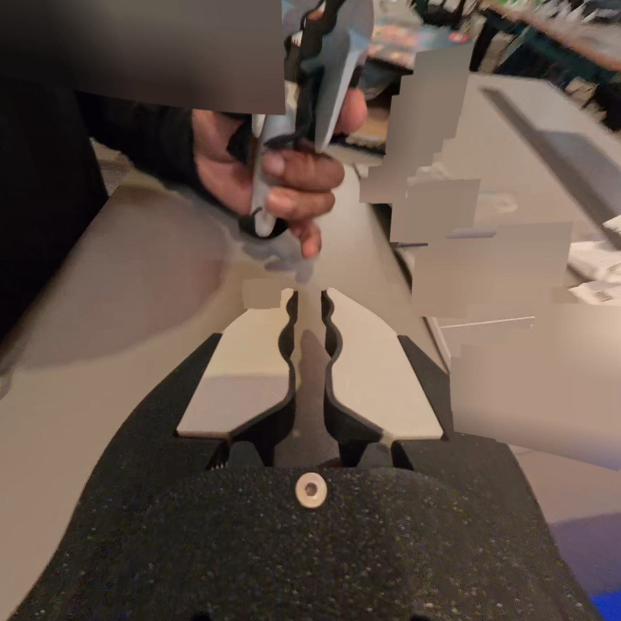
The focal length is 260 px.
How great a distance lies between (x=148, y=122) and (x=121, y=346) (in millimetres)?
208

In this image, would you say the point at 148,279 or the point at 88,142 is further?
the point at 88,142

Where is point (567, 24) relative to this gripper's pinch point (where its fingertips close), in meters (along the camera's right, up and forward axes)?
(1.837, 2.031, 1.716)

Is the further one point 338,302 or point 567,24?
point 567,24

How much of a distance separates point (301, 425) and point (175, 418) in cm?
11.9

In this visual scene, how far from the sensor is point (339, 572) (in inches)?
1.59

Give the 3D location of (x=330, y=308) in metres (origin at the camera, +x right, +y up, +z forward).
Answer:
(0.008, 0.001, 0.112)

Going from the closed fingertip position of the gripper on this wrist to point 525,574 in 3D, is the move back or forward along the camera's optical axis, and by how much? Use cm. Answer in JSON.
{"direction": "back", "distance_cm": 10.4}

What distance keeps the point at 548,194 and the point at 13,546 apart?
58.4 cm

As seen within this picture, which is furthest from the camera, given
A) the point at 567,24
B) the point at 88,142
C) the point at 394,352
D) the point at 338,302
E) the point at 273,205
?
the point at 567,24

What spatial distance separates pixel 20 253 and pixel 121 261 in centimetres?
6.1

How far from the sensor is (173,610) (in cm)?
3.7

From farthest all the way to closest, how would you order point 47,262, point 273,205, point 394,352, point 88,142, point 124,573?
1. point 88,142
2. point 47,262
3. point 273,205
4. point 394,352
5. point 124,573

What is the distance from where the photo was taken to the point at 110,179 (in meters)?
0.299

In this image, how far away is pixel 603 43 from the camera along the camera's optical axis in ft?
5.350

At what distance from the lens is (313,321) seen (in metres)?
0.215

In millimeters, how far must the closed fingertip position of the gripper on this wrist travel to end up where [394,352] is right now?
67

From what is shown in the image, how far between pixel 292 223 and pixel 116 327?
15.7 cm

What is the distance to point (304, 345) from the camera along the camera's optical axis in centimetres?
20.3

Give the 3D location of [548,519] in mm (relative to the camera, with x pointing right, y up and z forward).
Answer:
(141, -124, 154)

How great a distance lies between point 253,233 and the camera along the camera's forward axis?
239 millimetres

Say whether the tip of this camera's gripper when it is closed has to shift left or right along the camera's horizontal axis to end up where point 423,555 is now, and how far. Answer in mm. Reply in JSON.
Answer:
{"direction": "right", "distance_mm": 19}

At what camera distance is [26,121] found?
0.602ft

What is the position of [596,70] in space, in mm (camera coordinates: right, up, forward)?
(1748, 1466, 1590)

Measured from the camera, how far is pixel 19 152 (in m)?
0.181

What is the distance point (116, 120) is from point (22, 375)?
242mm

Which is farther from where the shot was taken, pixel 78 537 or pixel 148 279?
pixel 148 279
